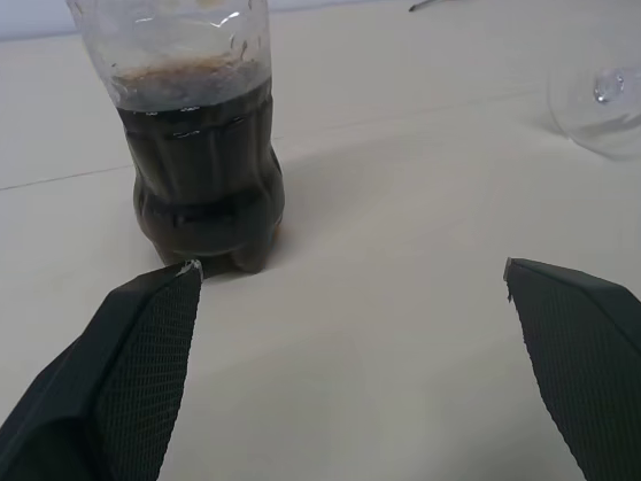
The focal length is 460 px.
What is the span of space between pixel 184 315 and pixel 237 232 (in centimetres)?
10.1

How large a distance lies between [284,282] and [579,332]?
0.473 ft

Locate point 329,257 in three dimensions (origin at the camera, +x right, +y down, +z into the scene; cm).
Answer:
(0.4, 0.8, 21.8)

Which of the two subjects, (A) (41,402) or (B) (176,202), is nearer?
(A) (41,402)

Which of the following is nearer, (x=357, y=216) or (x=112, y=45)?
(x=112, y=45)

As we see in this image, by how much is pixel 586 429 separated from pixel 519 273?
1.38 inches

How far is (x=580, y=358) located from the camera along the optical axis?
0.245 feet

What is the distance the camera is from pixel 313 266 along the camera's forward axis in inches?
8.40

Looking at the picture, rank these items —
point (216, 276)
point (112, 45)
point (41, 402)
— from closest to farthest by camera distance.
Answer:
point (41, 402) → point (112, 45) → point (216, 276)

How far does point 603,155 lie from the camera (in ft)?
0.955

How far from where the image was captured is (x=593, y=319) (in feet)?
0.236

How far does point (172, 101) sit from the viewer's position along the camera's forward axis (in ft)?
0.503

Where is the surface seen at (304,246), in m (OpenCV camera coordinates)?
(-0.008, 0.003, 0.224)

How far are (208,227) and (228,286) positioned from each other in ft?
0.109

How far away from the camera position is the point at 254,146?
0.180m

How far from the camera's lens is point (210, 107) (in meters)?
0.157

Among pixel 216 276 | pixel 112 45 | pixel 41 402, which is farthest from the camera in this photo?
pixel 216 276

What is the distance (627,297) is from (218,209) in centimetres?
14.5

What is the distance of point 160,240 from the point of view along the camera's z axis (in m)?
0.190

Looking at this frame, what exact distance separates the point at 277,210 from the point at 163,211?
0.049m

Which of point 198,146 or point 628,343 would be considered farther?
point 198,146

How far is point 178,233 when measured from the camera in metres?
0.185

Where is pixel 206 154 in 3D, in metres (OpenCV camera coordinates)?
(-0.042, -0.032, 0.168)
